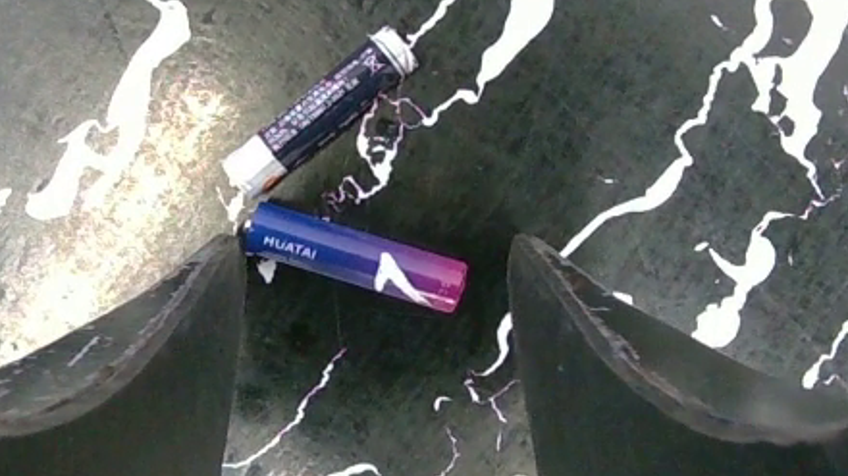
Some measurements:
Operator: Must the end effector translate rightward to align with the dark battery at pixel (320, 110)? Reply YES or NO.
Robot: NO.
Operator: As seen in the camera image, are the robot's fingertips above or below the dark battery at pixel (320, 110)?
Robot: The robot's fingertips appear below the dark battery at pixel (320, 110) in the camera image.
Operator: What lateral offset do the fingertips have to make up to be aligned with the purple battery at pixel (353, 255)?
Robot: The TCP must translate sideways to align with the purple battery at pixel (353, 255), by 0.5 centimeters to the left.
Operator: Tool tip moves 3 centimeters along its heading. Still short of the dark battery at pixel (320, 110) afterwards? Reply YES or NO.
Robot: NO.
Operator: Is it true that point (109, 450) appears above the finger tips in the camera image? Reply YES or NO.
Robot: NO.
